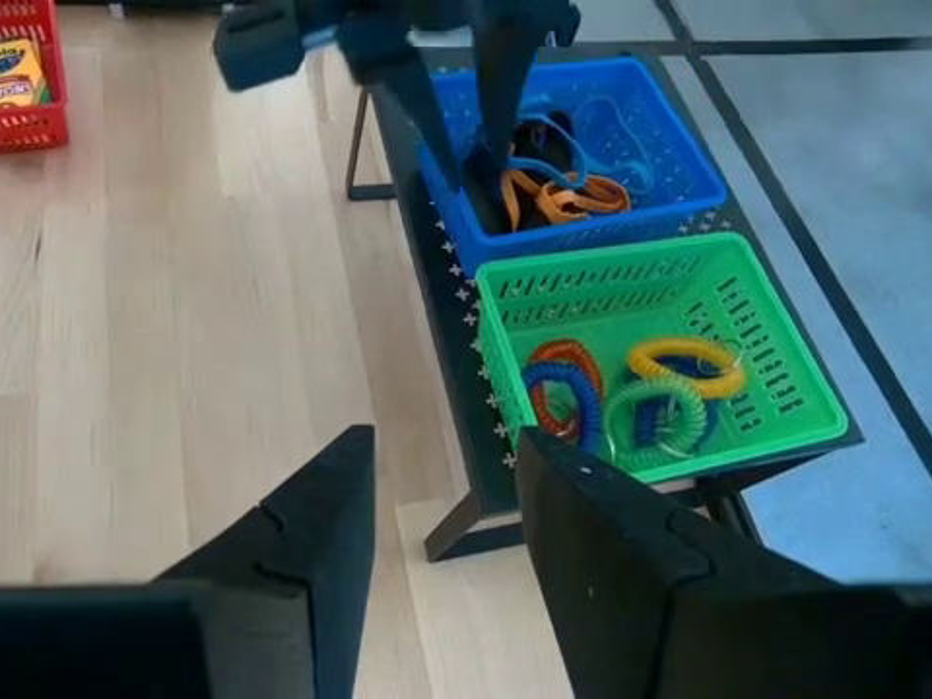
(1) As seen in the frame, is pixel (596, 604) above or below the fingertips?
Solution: Pixel (596, 604) appears below the fingertips in the frame.
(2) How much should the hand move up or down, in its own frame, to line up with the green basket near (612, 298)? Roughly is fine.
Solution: Move 0.04 m down.
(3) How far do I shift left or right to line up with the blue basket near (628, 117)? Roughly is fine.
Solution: From here, 0.13 m right.
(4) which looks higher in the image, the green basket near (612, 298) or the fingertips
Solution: In the image, the green basket near (612, 298) appears higher than the fingertips.
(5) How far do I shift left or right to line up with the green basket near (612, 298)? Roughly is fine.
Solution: From here, 0.11 m right.
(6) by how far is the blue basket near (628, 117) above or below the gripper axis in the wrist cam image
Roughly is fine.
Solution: Go 0.05 m up.
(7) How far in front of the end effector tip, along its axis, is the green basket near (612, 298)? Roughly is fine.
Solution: 0.23 m in the pointing direction.
